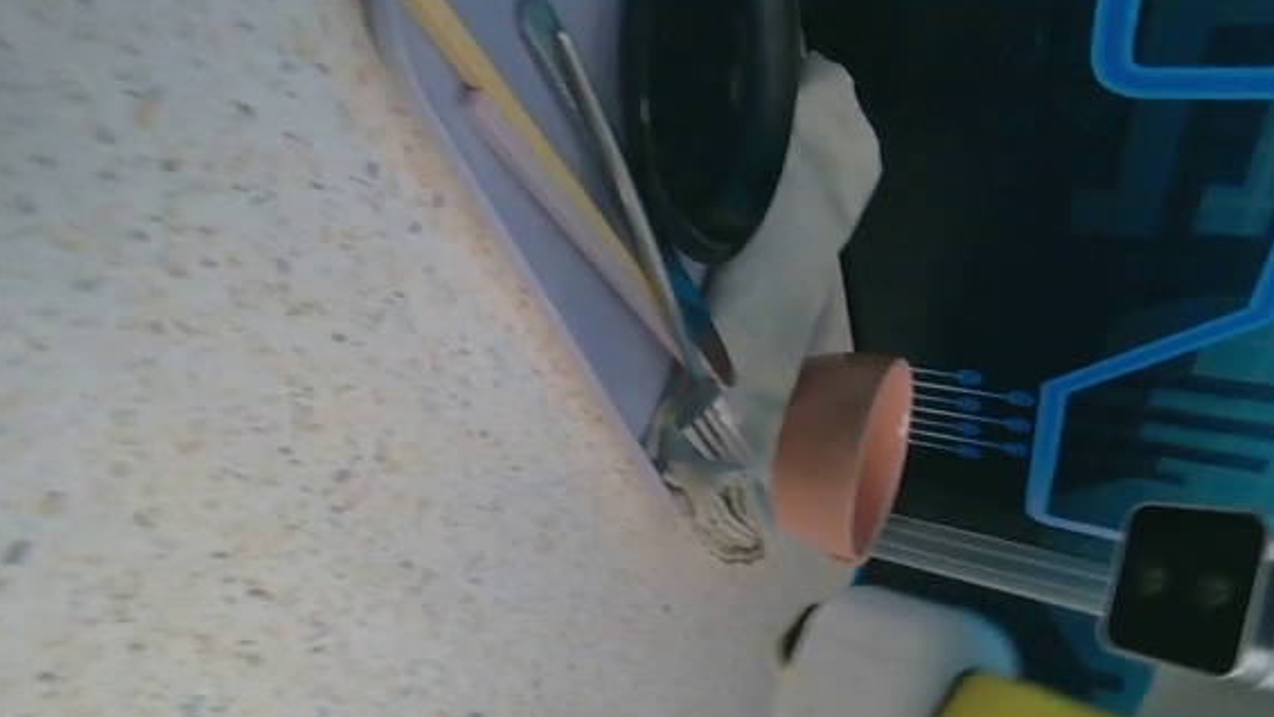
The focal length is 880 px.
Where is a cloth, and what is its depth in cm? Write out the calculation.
Pixel: (776, 296)
Opposite edges: (695, 528), (847, 78)
Span in pixels = √((847 − 695)² + (528 − 78)²) = 475 px
Physical span ≈ 23.3 cm
Distance = focal length × physical span / span in pixels = 880 × 23.3 / 475 = 43.2 cm
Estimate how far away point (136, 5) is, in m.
0.17
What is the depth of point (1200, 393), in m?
0.59
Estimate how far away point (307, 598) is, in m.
0.24
